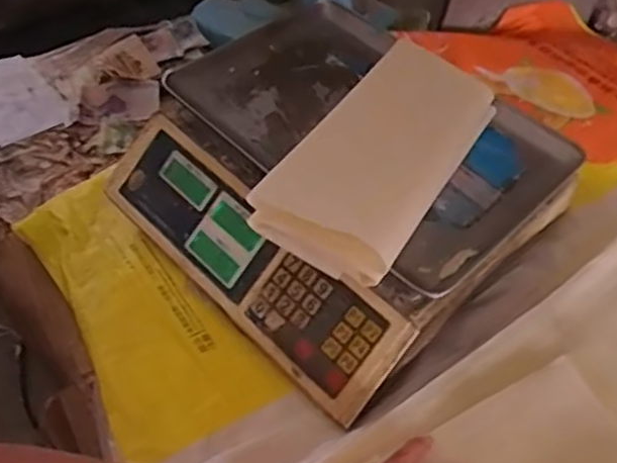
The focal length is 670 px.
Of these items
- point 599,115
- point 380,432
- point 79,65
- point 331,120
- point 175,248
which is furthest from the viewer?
point 79,65

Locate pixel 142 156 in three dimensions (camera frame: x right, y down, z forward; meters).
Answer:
(-0.157, -0.072, 0.631)

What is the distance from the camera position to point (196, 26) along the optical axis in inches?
37.01

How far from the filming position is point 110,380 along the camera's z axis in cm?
53.9

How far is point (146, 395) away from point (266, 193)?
0.612 ft

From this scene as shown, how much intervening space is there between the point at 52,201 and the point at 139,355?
251 mm

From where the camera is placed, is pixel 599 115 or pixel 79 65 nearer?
pixel 599 115

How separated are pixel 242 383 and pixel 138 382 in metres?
0.082

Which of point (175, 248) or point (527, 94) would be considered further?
point (527, 94)

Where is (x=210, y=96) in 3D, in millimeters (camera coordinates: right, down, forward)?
(-92, -126, 620)

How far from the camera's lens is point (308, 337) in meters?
0.544

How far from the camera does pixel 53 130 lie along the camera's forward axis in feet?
2.701

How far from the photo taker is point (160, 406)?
528 mm

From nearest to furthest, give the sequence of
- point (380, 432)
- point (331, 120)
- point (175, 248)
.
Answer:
1. point (380, 432)
2. point (331, 120)
3. point (175, 248)

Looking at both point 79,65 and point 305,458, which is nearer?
point 305,458

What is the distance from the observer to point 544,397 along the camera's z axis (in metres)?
0.516

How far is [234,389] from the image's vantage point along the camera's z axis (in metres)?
0.541

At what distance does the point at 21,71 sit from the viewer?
0.899m

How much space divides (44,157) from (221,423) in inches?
17.34

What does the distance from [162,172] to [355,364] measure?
25.4cm

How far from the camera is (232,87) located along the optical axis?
0.627 m

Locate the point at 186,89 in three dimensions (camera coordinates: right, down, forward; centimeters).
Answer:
(-11.5, -13.3, 62.1)

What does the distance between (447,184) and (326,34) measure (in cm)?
23.0
